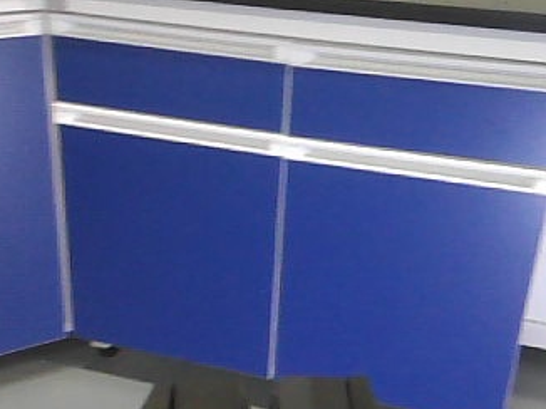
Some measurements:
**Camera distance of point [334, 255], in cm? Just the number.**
129.4

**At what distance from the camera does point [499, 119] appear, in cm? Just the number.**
113.3

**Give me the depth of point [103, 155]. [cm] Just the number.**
135.3

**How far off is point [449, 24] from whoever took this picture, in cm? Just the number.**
107.0

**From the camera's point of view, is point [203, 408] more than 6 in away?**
No.

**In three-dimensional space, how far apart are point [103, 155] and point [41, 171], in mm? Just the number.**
116

